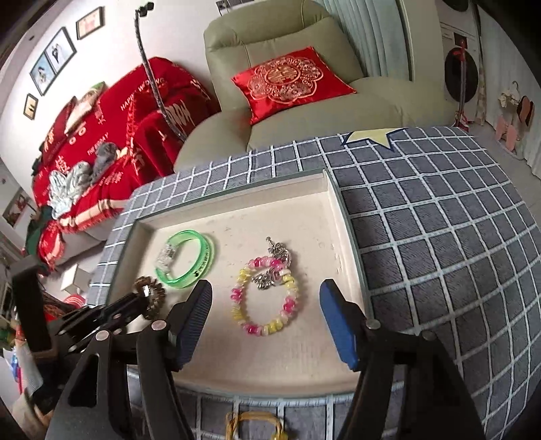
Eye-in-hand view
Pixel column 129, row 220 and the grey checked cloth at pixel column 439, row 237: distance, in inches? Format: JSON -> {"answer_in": 19.6}
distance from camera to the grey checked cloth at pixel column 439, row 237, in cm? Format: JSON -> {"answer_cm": 15.9}
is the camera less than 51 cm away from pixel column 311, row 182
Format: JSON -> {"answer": true}
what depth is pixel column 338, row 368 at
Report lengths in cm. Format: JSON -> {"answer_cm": 13.0}
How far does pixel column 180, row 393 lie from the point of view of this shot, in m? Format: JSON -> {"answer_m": 0.147}
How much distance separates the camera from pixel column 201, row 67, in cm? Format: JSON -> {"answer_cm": 109.8}
